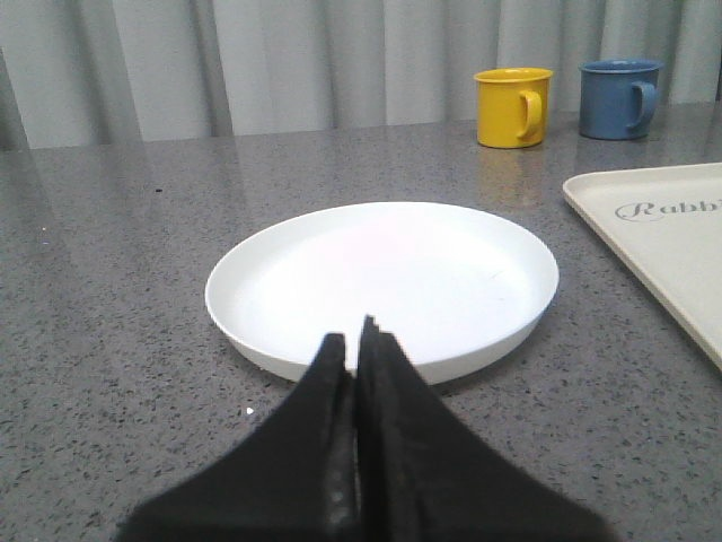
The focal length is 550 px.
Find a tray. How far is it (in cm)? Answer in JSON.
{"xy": [658, 215], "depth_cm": 37.3}
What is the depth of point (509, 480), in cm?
6.7
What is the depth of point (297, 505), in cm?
5.9
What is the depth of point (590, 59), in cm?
69.1
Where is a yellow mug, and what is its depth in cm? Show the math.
Pixel: (512, 93)
Opposite edges: (478, 107), (546, 107)
Size in the image = 546 - 478 = 68 px
Physical size ≈ 6.8 cm
Depth = focal length * physical size / size in the image = 550 * 6.8 / 68 = 55.0 cm
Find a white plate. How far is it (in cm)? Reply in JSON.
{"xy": [455, 279], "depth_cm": 31.8}
